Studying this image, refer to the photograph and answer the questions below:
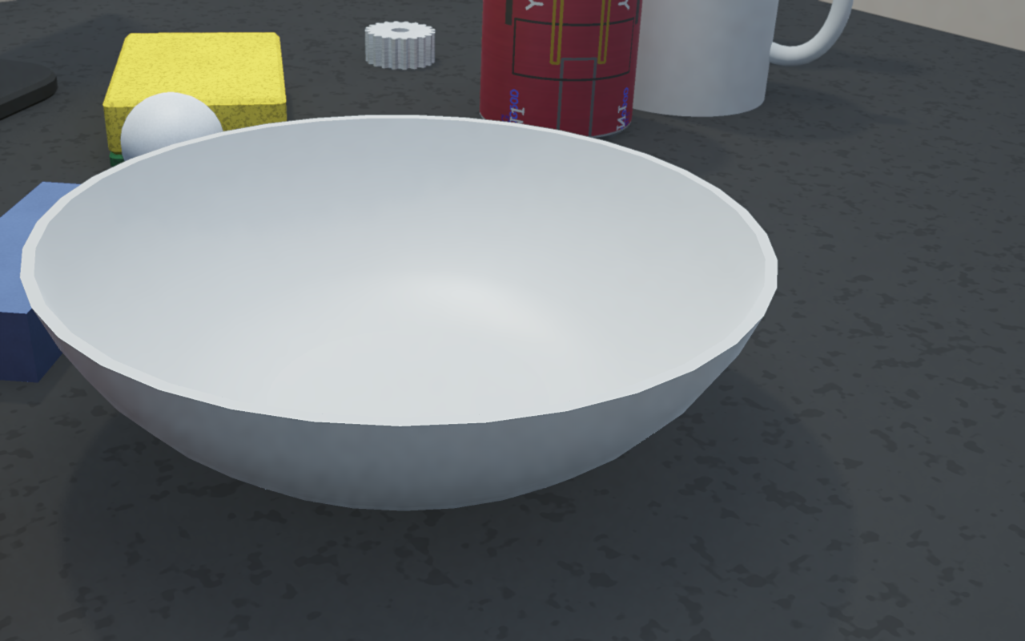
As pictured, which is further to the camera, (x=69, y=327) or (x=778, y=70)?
(x=778, y=70)

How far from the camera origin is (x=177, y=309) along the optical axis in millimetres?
341

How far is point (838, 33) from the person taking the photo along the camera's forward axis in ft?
1.95

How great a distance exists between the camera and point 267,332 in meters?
0.36

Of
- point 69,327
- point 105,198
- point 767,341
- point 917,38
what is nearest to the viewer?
point 69,327

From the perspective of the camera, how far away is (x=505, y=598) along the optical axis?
0.27 metres

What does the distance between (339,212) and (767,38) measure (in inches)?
11.77

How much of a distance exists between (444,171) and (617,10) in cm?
16.8

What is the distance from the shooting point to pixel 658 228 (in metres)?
0.36

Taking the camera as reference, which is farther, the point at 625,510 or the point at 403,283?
the point at 403,283

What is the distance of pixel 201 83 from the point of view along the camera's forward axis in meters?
0.51

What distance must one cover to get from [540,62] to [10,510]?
317 millimetres

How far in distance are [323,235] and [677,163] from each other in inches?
8.01

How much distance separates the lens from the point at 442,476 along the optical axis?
0.795 ft

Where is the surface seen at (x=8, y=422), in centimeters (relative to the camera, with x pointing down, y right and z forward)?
(2.8, -13.8, 32.1)

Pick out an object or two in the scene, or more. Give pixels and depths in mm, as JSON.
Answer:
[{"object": "bowl", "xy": [399, 302], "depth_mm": 380}]

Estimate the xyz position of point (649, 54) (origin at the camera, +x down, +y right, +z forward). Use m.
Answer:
(-0.132, 0.068, 0.584)

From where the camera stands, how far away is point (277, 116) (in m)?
0.50
